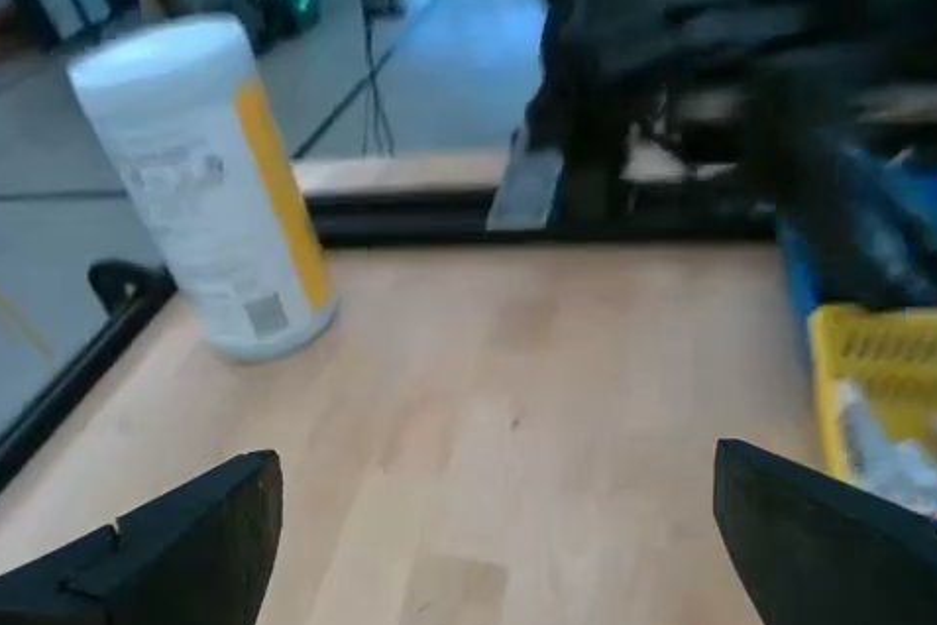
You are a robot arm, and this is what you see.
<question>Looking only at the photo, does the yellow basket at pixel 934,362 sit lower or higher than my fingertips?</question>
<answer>higher</answer>
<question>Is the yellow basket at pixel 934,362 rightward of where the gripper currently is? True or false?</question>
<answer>true</answer>
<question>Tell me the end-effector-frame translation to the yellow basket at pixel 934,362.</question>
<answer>right: 0.239 m, down: 0.057 m and forward: 0.200 m</answer>
